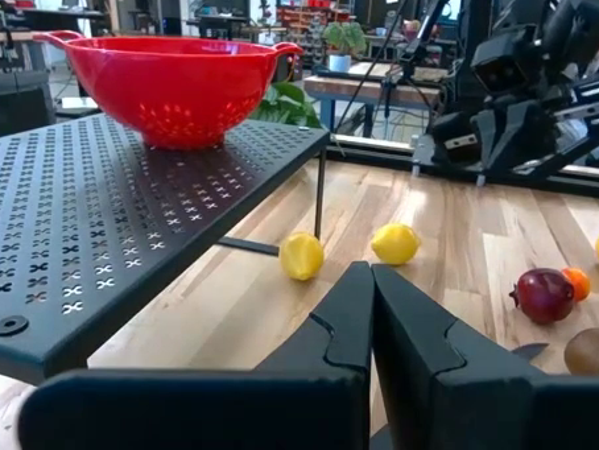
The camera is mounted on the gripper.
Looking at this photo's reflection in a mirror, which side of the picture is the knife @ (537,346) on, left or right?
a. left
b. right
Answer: a. left
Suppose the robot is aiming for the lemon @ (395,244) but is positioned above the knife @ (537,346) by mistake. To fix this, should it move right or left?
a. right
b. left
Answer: b. left
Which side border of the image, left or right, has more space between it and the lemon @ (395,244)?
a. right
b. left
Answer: b. left
